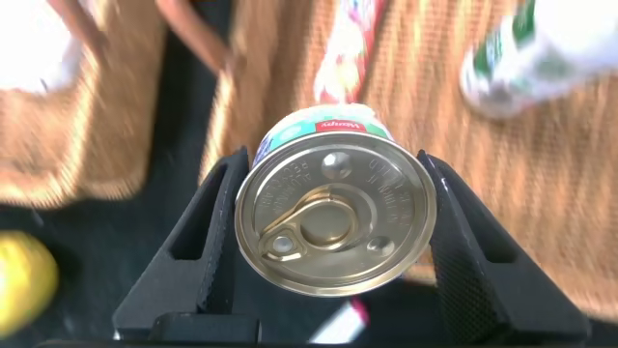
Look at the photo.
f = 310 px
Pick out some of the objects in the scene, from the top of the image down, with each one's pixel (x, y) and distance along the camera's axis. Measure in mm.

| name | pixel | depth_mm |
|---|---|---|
| brown wooden stick | [76, 19] | 151 |
| brown wooden stick | [200, 38] | 150 |
| white green bottle | [539, 53] | 138 |
| red white snack packet | [340, 76] | 213 |
| woven wicker basket | [92, 136] | 188 |
| woven wicker basket | [548, 173] | 217 |
| yellow ball | [28, 271] | 219 |

